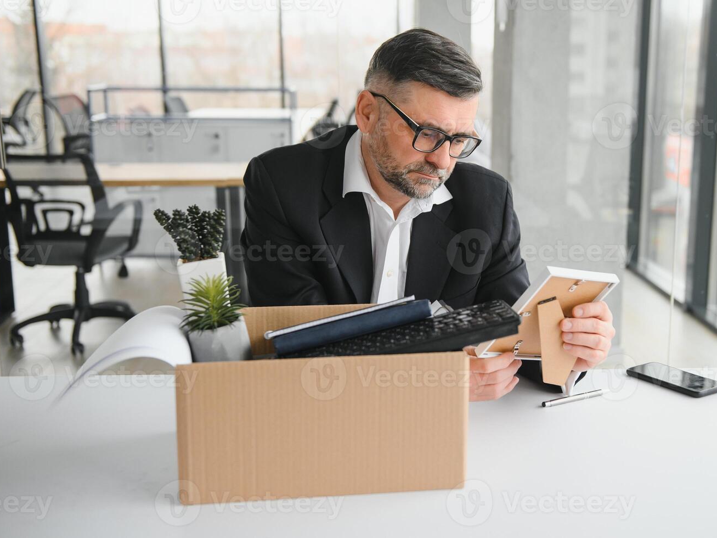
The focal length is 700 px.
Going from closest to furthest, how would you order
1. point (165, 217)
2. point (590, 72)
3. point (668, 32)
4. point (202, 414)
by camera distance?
point (202, 414), point (165, 217), point (590, 72), point (668, 32)

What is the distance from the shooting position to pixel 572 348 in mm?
1090

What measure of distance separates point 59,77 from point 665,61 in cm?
313

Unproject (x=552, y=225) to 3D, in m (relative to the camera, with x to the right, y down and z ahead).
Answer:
(0.84, -0.19, 3.02)

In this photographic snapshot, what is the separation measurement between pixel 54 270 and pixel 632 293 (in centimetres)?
279

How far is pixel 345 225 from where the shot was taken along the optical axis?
1.62m

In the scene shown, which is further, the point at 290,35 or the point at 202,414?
the point at 290,35

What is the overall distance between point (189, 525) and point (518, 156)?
243 cm

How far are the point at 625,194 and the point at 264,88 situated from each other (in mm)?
1678

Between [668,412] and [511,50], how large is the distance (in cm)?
209

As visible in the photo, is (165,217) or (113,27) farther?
(113,27)

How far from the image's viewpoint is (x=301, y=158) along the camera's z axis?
168 centimetres

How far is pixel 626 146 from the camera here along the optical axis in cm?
296

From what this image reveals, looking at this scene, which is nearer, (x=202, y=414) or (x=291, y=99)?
(x=202, y=414)

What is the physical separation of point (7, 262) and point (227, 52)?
54.7 inches

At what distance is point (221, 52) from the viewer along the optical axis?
313 cm

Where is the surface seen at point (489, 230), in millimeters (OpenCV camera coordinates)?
(301, -89, 1595)

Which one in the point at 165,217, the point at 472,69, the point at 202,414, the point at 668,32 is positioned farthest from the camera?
the point at 668,32

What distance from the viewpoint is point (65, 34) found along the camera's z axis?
294 centimetres

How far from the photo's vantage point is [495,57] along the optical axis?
2999 mm

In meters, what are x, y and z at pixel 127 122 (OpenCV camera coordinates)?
(-1.03, -0.65, 3.11)

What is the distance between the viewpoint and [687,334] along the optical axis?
3594 mm

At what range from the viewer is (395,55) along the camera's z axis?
4.91ft
